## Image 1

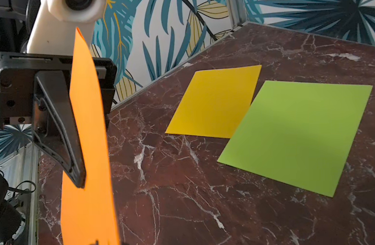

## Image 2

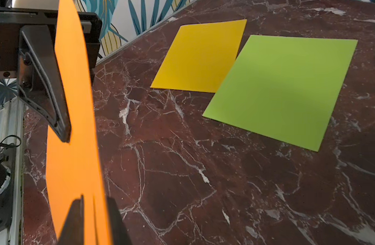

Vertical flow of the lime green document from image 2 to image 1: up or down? Down
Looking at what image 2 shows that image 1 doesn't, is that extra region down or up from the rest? Down
